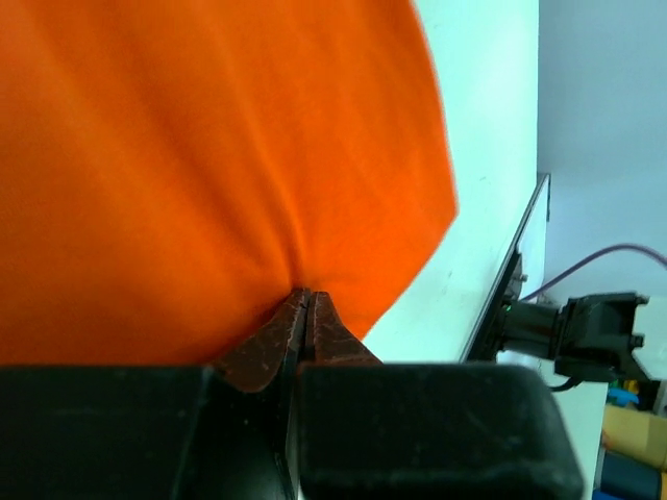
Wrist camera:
- Relative to where the hand is now, is the fabric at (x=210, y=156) left or right?
- left
- how far forward along the tool axis is the fabric relative to the finger tips
- approx. 1.1 centimetres
